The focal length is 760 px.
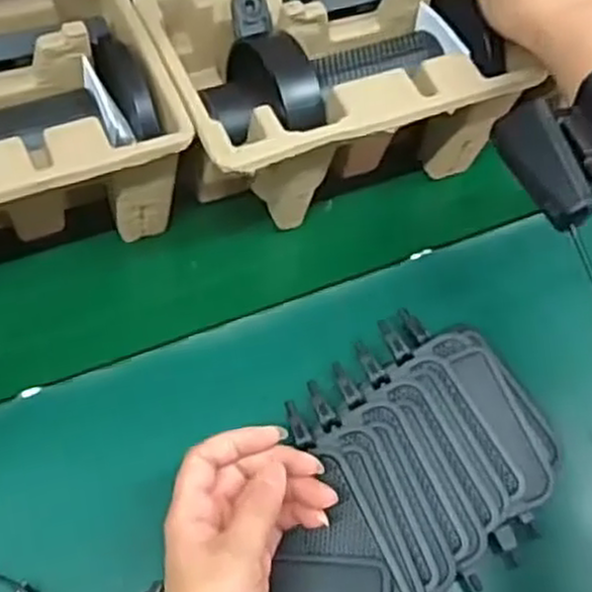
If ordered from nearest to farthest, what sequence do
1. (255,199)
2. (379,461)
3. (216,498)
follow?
(216,498)
(379,461)
(255,199)

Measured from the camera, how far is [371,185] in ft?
1.927

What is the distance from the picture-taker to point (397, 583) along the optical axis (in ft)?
1.310

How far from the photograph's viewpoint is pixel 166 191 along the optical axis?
0.488 metres

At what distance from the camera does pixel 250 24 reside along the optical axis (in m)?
0.493

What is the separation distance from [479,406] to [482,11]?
245 mm

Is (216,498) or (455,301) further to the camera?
(455,301)

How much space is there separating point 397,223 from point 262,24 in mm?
191

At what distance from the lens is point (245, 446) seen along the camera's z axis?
15.77 inches

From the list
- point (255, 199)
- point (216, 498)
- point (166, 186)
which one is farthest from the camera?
point (255, 199)

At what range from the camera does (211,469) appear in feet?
1.285

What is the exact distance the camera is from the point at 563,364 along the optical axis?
500 millimetres

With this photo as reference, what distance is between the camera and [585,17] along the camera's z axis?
439mm

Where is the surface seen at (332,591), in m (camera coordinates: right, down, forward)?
(0.020, 0.158, 0.399)

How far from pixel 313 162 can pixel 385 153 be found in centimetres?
11.0

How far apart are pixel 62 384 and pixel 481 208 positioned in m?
0.342

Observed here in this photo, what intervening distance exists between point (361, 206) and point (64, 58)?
243mm

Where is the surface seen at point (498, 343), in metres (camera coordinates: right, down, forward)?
(0.133, 0.033, 0.515)

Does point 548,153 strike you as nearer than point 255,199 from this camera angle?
Yes

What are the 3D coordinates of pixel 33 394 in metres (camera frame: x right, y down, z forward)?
(-0.165, 0.062, 0.466)

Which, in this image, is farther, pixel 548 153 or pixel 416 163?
pixel 416 163

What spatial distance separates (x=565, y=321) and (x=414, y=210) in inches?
6.08

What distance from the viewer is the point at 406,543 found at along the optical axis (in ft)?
1.348
